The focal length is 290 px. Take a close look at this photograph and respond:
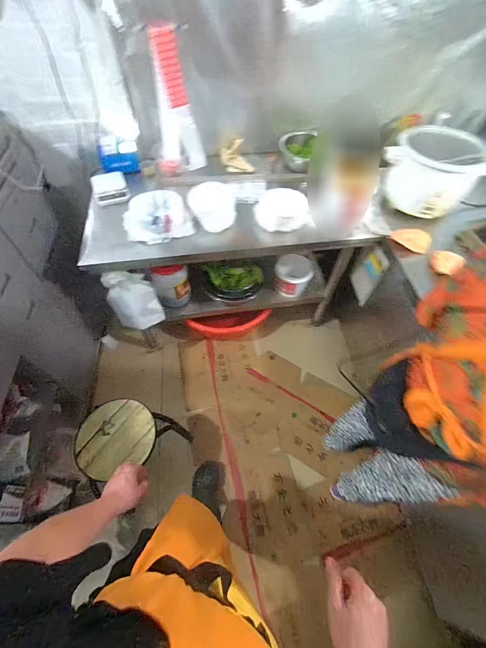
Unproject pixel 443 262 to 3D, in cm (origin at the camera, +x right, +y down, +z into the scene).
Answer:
(72.8, -22.3, 104.3)

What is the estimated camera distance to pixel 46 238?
47.12 inches

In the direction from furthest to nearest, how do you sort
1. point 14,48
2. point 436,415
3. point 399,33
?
point 399,33, point 14,48, point 436,415

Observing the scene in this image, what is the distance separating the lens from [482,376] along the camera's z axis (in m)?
0.512

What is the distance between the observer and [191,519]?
1.992ft

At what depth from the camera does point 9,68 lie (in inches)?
36.46

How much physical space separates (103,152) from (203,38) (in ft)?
1.900

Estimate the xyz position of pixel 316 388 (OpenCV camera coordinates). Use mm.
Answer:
(417, 368, 1639)

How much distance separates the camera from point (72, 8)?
2.783 feet

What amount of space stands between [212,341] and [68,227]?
0.933 metres

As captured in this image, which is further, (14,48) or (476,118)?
(476,118)

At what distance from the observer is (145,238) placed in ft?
3.577

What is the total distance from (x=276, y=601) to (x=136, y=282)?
1.319 m

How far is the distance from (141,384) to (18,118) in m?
1.234

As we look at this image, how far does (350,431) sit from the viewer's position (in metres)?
1.146

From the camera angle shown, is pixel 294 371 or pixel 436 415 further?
pixel 294 371

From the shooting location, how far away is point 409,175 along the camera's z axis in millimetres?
1083

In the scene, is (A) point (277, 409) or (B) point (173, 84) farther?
(A) point (277, 409)

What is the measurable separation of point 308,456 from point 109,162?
163.6cm

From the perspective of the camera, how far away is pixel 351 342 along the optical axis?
1.645 m

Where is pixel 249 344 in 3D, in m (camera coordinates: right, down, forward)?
(0.041, 0.128, 1.779)

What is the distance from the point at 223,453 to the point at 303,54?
1720 mm

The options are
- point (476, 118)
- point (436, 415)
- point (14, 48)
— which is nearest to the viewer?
point (436, 415)
